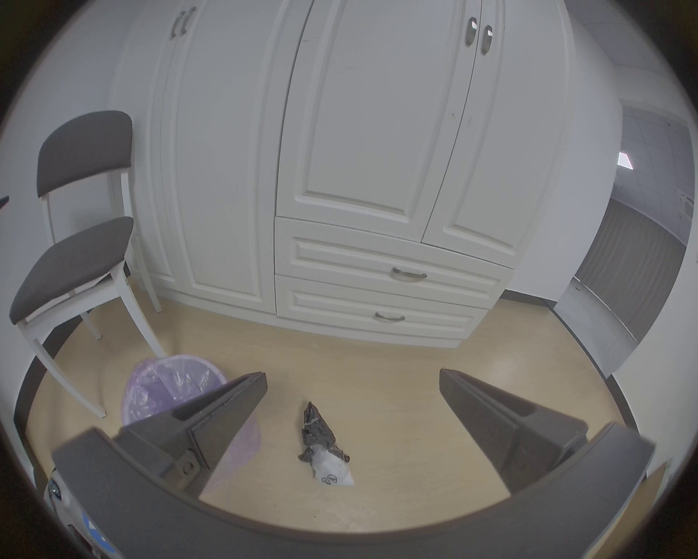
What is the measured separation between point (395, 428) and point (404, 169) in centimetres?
71.0

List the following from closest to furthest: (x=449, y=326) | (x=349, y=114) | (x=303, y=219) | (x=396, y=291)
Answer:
(x=349, y=114), (x=303, y=219), (x=396, y=291), (x=449, y=326)

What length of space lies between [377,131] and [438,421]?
839 millimetres

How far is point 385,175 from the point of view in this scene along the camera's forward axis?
1.330 feet

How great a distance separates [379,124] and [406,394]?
0.783m

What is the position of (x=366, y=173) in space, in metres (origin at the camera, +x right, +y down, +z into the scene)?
(0.042, -0.247, 0.404)

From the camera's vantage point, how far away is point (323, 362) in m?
0.630

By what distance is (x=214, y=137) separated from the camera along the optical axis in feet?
1.106

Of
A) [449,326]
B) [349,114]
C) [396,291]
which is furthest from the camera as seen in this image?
[449,326]

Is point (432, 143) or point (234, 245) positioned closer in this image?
point (432, 143)

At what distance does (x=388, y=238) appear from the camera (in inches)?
19.24

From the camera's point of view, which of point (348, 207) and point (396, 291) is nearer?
point (348, 207)

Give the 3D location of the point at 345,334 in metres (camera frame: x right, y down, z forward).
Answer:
(-0.014, 0.215, 0.722)

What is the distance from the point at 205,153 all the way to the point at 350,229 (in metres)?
0.444

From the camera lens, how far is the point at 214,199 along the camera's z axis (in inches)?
16.85

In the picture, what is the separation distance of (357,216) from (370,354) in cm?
50.8

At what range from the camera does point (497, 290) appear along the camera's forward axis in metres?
0.583

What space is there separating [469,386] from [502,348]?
1.162 m

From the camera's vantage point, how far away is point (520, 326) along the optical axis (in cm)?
103.6

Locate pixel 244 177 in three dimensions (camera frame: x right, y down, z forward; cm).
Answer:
(-26.3, -25.8, 40.1)

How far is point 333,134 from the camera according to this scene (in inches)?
13.97

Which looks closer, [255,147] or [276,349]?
[255,147]

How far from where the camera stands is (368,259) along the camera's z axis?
52.5 centimetres
